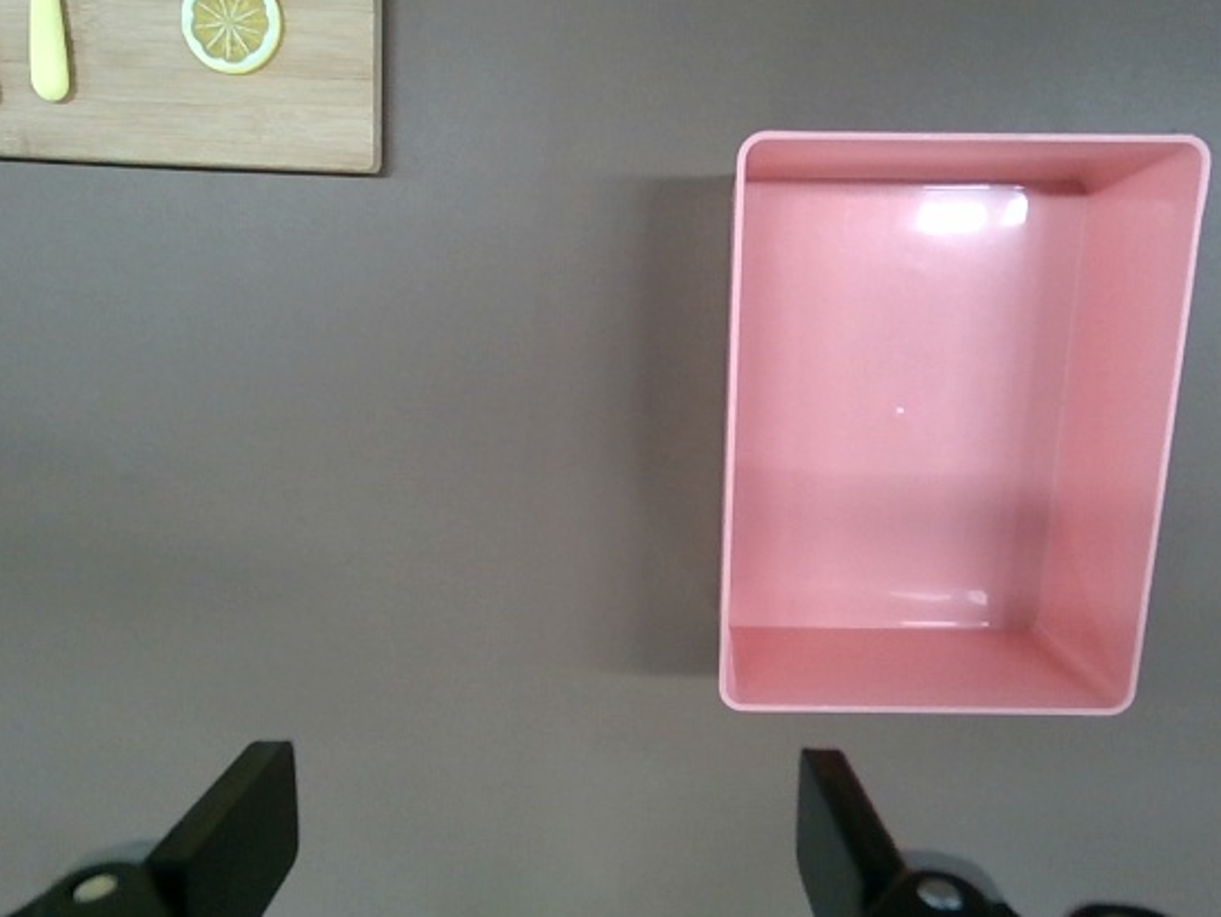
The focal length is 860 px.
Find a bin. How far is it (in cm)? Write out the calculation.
Position in the image: (1113, 427)
Edge pixels: (955, 711), (972, 136)
Size in pixels = √((972 - 955)² + (711 - 136)²) = 575 px
True size ≈ 32.2 cm
Depth = focal length · true size / size in pixels = 860 · 32.2 / 575 = 48.2 cm
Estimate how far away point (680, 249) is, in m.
0.539
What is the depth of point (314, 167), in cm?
52.9
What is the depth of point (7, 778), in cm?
62.8
